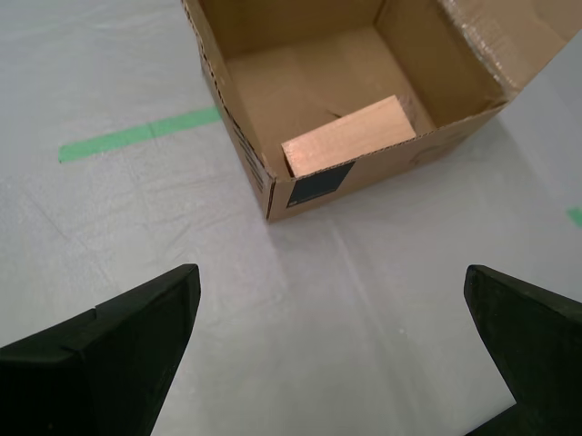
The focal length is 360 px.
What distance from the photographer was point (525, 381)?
0.082 m

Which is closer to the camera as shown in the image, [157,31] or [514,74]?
[514,74]

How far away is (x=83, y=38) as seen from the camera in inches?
14.85

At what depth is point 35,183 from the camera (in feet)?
1.068

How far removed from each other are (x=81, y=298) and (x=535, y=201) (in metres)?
0.464

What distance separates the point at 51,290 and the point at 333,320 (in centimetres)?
24.5

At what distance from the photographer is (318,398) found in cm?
30.5

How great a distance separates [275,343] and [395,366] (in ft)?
0.362

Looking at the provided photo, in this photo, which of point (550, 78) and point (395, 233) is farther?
point (550, 78)

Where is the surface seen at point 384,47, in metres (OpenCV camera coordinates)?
(0.102, -0.206, 0.420)

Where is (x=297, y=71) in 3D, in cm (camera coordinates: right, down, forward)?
(-0.1, -16.7, 39.4)

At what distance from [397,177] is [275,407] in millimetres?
250

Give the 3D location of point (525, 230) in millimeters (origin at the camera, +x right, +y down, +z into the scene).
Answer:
(243, 9, 379)

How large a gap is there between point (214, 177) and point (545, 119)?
15.64 inches

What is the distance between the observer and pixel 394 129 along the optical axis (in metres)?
0.335

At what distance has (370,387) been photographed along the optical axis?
0.313m

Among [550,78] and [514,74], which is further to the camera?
[550,78]

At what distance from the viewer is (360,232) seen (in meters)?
0.354

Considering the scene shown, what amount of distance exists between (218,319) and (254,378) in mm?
58

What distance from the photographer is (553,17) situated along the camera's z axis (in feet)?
0.921

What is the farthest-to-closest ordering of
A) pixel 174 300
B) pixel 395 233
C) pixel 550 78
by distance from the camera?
1. pixel 550 78
2. pixel 395 233
3. pixel 174 300

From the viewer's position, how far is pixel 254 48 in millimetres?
385

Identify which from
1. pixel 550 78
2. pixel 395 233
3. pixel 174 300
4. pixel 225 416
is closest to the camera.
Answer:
pixel 174 300
